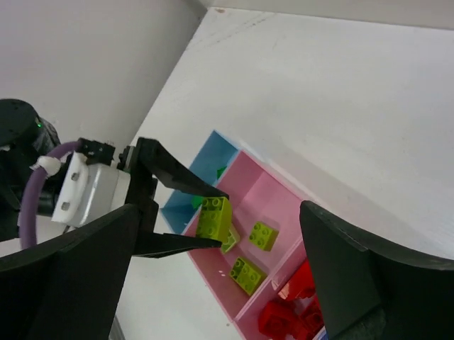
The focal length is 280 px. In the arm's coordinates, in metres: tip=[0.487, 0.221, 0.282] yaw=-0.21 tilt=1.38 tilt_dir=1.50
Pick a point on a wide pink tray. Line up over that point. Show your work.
Wide pink tray: at (259, 197)
Spot straight below the gripper: (352, 263)
Error right in the picture ≈ -0.119 m
Error up in the picture ≈ 0.111 m
Picture right, in the arm's axes = (cos(yaw), sin(yaw)) = (cos(-0.21), sin(-0.21)) = (0.978, -0.208)
Picture up, in the arm's axes = (-sin(yaw), cos(yaw)) = (0.208, 0.978)
Move = error right × picture right + error up × picture up = -0.119 × (0.978, -0.208) + 0.111 × (0.208, 0.978) = (-0.093, 0.133) m
Goal = tip + move = (0.487, 0.221) + (-0.093, 0.133) = (0.394, 0.354) m
Length of the move = √((-0.093)² + 0.133²) = 0.162 m
Lined up before moving (within 0.02 m)? 0.162 ≥ 0.02, so no
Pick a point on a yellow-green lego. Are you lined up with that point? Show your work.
Yellow-green lego: at (264, 236)
Spot straight below the gripper: (352, 263)
Error right in the picture ≈ -0.106 m
Error up in the picture ≈ 0.045 m
Picture right, in the arm's axes = (cos(yaw), sin(yaw)) = (cos(-0.21), sin(-0.21)) = (0.978, -0.208)
Picture up, in the arm's axes = (-sin(yaw), cos(yaw)) = (0.208, 0.978)
Move = error right × picture right + error up × picture up = -0.106 × (0.978, -0.208) + 0.045 × (0.208, 0.978) = (-0.094, 0.066) m
Goal = tip + move = (0.487, 0.221) + (-0.094, 0.066) = (0.393, 0.287) m
Length of the move = √((-0.094)² + 0.066²) = 0.115 m
Lined up (within 0.02 m)? 0.115 ≥ 0.02, so no
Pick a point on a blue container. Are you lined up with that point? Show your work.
Blue container: at (218, 152)
Spot straight below the gripper: (352, 263)
Error right in the picture ≈ -0.170 m
Error up in the picture ≈ 0.194 m
Picture right, in the arm's axes = (cos(yaw), sin(yaw)) = (cos(-0.21), sin(-0.21)) = (0.978, -0.208)
Picture up, in the arm's axes = (-sin(yaw), cos(yaw)) = (0.208, 0.978)
Move = error right × picture right + error up × picture up = -0.170 × (0.978, -0.208) + 0.194 × (0.208, 0.978) = (-0.126, 0.225) m
Goal = tip + move = (0.487, 0.221) + (-0.126, 0.225) = (0.361, 0.446) m
Length of the move = √((-0.126)² + 0.225²) = 0.258 m
Lined up (within 0.02 m)? 0.258 ≥ 0.02, so no
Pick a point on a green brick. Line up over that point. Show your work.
Green brick: at (246, 274)
Spot straight below the gripper: (352, 263)
Error right in the picture ≈ -0.141 m
Error up in the picture ≈ -0.002 m
Picture right, in the arm's axes = (cos(yaw), sin(yaw)) = (cos(-0.21), sin(-0.21)) = (0.978, -0.208)
Picture up, in the arm's axes = (-sin(yaw), cos(yaw)) = (0.208, 0.978)
Move = error right × picture right + error up × picture up = -0.141 × (0.978, -0.208) + (-0.002) × (0.208, 0.978) = (-0.138, 0.027) m
Goal = tip + move = (0.487, 0.221) + (-0.138, 0.027) = (0.349, 0.248) m
Length of the move = √((-0.138)² + 0.027²) = 0.141 m
Lined up before moving (within 0.02 m)? 0.141 ≥ 0.02, so no
